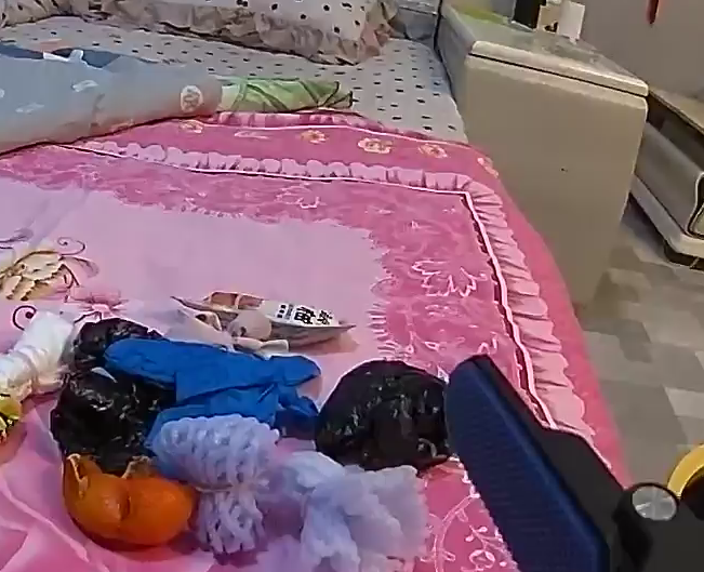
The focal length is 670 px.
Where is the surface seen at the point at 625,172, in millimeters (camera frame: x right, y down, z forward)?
(650, -233, 1450)

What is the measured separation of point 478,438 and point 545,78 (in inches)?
55.81

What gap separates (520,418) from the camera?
4.14 inches

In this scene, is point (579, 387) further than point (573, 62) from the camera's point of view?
No

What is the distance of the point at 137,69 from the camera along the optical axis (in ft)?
3.245

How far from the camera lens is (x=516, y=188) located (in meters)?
1.482

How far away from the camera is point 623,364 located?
1.518 meters

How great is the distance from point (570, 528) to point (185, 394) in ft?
1.081

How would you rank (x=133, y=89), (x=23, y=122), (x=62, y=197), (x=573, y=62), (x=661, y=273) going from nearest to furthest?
(x=62, y=197) → (x=23, y=122) → (x=133, y=89) → (x=573, y=62) → (x=661, y=273)

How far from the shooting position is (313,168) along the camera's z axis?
814mm

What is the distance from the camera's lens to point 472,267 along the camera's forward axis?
63.5 cm

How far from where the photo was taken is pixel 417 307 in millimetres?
565

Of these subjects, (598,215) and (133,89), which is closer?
(133,89)

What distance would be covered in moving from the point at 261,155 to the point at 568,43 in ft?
3.997

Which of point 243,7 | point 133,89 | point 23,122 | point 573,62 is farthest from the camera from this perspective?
point 243,7

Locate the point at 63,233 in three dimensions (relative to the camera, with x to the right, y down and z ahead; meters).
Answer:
(-0.263, -0.045, 0.567)

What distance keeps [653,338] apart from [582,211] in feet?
1.459

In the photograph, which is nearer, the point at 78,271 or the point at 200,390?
the point at 200,390

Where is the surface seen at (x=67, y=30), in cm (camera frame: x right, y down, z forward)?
(-70.9, -64.5, 148.5)

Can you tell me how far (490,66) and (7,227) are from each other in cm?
111.5

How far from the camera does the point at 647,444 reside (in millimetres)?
1272

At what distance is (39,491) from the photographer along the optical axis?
31.2 cm

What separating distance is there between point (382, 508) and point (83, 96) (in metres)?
0.726
